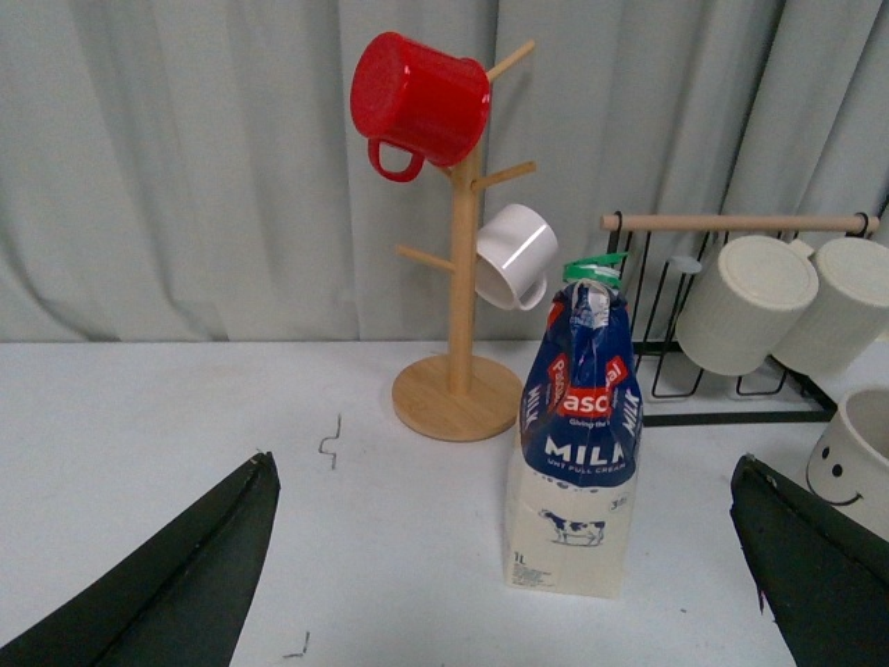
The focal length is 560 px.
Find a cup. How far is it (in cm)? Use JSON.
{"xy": [421, 100], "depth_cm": 34.4}
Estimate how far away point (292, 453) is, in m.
0.474
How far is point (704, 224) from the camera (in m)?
0.479
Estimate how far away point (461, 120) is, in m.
0.363
